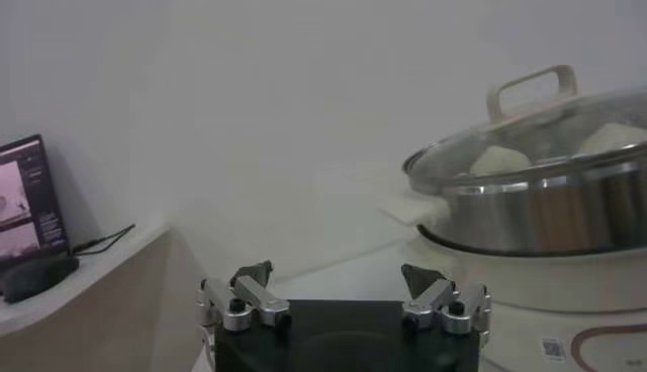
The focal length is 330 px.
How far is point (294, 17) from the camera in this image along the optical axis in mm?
634

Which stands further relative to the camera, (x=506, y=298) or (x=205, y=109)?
(x=205, y=109)

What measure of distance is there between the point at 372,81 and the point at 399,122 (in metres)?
0.098

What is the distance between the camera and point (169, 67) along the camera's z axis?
2.164ft

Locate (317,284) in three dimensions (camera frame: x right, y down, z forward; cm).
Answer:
(-1.4, 19.3, 66.0)

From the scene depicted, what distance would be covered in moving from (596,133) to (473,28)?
1.132ft

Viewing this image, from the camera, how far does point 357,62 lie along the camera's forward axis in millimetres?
647

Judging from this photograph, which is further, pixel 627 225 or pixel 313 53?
pixel 313 53

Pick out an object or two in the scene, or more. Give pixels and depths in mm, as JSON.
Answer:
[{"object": "baozi", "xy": [500, 161], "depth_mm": 413}, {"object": "steamer", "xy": [546, 212], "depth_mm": 251}]

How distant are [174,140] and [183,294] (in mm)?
345

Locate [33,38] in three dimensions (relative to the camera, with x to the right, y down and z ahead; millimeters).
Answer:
(-576, -293, 653)

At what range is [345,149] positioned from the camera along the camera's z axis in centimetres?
68.3

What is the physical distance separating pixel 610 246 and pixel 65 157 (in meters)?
0.892

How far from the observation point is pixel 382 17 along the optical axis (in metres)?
0.626

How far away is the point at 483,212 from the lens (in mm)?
281

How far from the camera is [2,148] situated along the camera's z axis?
0.674 meters

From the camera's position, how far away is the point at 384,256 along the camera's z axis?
26.74 inches

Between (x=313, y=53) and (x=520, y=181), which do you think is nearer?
(x=520, y=181)
